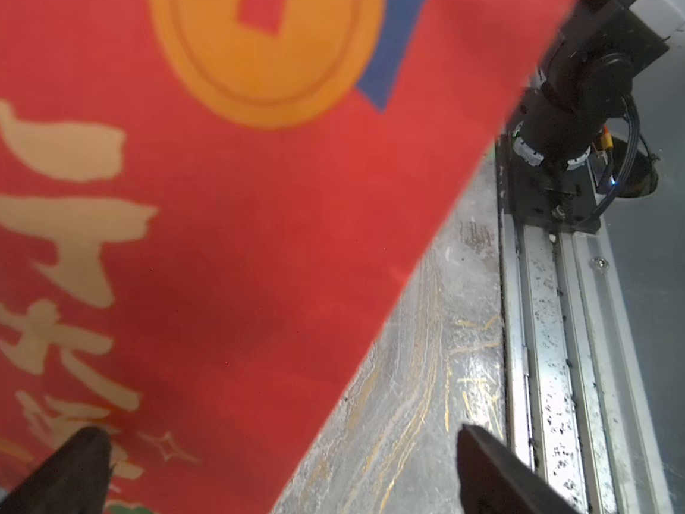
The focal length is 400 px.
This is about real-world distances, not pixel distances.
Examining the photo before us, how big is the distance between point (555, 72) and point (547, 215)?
11.7cm

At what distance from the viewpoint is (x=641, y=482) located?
29.3cm

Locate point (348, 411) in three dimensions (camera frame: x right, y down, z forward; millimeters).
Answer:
(1, 100, 292)

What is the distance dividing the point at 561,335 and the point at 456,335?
80 mm

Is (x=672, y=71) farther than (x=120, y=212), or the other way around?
(x=672, y=71)

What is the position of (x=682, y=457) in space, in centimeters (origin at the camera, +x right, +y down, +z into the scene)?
(21.4, 11.8, 30.3)

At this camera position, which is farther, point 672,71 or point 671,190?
point 672,71

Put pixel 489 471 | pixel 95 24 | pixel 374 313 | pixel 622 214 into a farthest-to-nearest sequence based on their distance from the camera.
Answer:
1. pixel 622 214
2. pixel 489 471
3. pixel 374 313
4. pixel 95 24

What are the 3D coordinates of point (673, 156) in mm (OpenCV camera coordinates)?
(337, -100, 463)

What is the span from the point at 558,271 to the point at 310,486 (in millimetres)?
265

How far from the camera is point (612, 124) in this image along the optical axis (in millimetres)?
450

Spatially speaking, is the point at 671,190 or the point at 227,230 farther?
the point at 671,190

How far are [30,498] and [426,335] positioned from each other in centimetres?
28.9

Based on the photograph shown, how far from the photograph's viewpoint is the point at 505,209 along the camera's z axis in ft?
1.342

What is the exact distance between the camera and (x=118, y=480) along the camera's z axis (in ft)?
0.368

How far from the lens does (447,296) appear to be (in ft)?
1.153

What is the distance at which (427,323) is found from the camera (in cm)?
33.6

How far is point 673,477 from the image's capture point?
29.7 centimetres

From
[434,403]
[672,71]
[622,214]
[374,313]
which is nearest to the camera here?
[374,313]

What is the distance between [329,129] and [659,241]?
446 mm

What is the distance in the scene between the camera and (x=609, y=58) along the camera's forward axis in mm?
337

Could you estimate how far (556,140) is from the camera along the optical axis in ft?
1.343

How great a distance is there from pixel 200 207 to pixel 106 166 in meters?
0.015
